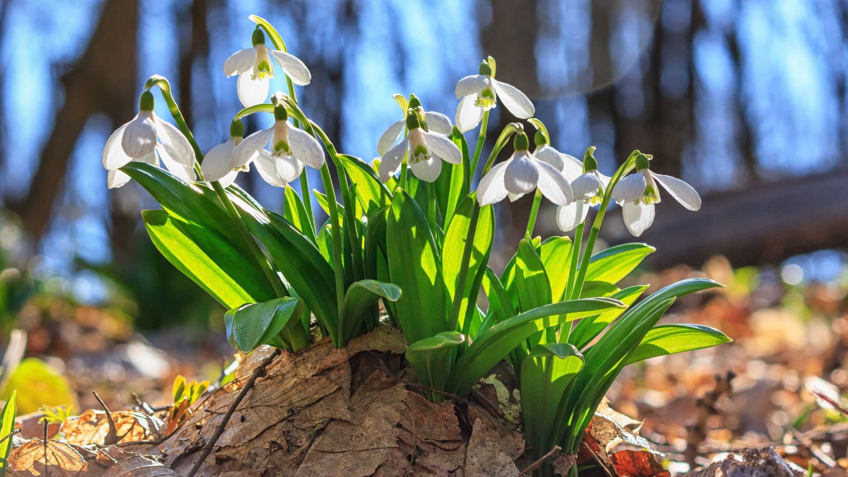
size check: the white snowdrop petal at (x=175, y=142) or the clump of snowdrops at (x=412, y=241), which wins?
The clump of snowdrops.
width of the snowdrop flower at (x=148, y=145)?
Around 2.6 cm.
Work out how far the green stalk at (x=217, y=185) is from the camera's viewpoint.
Around 27.8 cm.
